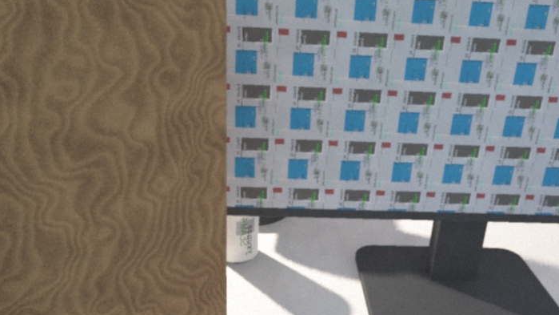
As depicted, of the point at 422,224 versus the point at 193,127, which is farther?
the point at 422,224

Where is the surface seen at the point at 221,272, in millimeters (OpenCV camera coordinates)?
(-44, 87, 414)

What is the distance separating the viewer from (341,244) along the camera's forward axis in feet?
2.37

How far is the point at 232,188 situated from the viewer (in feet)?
1.89

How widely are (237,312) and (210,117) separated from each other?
297 millimetres

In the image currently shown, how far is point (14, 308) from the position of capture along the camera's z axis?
1.085 feet

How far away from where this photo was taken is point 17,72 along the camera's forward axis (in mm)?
288

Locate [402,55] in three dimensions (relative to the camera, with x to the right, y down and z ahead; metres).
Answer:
(0.120, -0.099, 0.522)

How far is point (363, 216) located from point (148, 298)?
0.915ft

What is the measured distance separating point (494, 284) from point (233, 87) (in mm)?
385

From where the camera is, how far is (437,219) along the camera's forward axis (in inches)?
23.30

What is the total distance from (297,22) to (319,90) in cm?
6.9

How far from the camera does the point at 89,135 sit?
0.32 metres

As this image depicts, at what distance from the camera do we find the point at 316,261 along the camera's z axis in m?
0.68

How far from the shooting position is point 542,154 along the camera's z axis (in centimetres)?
56.2
